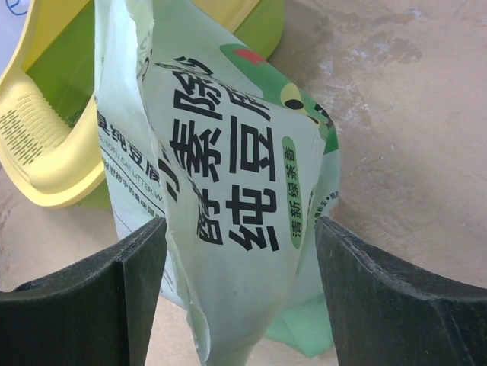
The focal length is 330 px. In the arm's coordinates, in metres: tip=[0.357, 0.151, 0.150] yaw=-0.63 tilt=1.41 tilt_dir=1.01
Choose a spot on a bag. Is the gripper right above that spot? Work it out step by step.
Bag: pixel (218, 136)
Going straight down, the gripper lands at: (241, 222)
Gap right in the image ~ -0.004 m
Gap up in the image ~ 0.037 m
Image right, in the arm's axes = (cos(yaw), sin(yaw)) = (cos(-0.63), sin(-0.63)) = (0.808, -0.589)
Image up, in the arm's axes = (-sin(yaw), cos(yaw)) = (0.589, 0.808)
Move = gap right * image right + gap up * image up = -0.004 * (0.808, -0.589) + 0.037 * (0.589, 0.808) = (0.019, 0.032) m
New position = tip + move = (0.357, 0.151) + (0.019, 0.032) = (0.376, 0.183) m
Length of the move = sqrt(0.019**2 + 0.032**2) = 0.037 m
Lined up (within 0.02 m)? 0.037 >= 0.02, so no
